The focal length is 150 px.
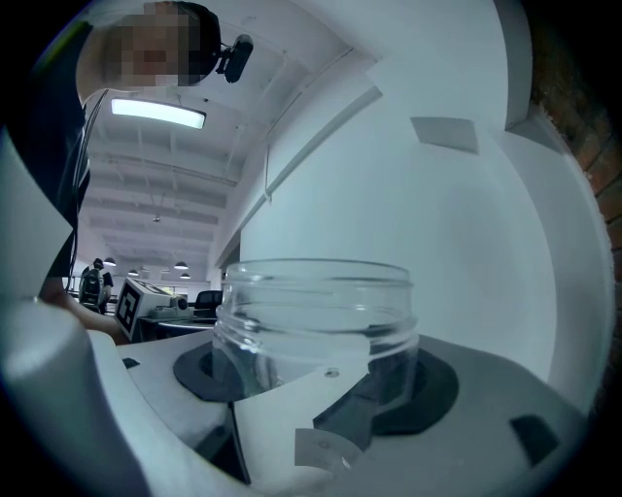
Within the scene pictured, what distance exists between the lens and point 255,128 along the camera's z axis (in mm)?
1601

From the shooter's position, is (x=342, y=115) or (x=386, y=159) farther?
(x=342, y=115)

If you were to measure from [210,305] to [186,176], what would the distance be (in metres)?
3.111

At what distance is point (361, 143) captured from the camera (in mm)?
666

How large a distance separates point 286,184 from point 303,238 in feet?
1.922

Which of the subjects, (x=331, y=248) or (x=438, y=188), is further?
(x=331, y=248)

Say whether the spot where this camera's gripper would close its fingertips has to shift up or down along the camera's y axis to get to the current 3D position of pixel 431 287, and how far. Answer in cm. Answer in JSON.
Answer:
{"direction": "down", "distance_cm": 7.7}

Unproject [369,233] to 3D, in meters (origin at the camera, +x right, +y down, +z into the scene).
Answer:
(0.251, -0.068, 0.606)

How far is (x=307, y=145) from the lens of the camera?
3.091ft

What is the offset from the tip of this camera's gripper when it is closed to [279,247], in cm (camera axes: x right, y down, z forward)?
(-25.4, -7.0, 106.1)

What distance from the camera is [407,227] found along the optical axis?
1.596 ft

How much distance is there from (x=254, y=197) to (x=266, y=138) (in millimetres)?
858

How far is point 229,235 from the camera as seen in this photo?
254.4 cm

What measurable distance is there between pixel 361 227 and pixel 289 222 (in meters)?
0.610

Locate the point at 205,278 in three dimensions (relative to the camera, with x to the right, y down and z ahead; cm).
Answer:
(-528.2, 144.5, 631.4)

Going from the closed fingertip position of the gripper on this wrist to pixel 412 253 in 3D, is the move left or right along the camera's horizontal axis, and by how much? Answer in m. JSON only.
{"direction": "right", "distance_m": 0.369}

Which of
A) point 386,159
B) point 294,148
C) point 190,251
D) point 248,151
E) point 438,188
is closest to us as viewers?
point 438,188

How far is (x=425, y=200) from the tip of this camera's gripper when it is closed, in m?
0.581

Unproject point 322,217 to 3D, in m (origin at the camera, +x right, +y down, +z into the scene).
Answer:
(0.061, -0.181, 0.833)

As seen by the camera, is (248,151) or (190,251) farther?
(190,251)

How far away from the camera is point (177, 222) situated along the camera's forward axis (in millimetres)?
3980

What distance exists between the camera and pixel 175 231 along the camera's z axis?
4.332 m

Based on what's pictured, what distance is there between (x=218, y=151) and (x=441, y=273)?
3270 millimetres

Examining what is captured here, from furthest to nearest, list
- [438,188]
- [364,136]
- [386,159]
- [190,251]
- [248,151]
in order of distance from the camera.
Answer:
[190,251] → [248,151] → [364,136] → [386,159] → [438,188]

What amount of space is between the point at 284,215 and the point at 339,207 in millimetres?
558

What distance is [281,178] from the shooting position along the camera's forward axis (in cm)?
124.2

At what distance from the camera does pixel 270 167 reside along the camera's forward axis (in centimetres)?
140.3
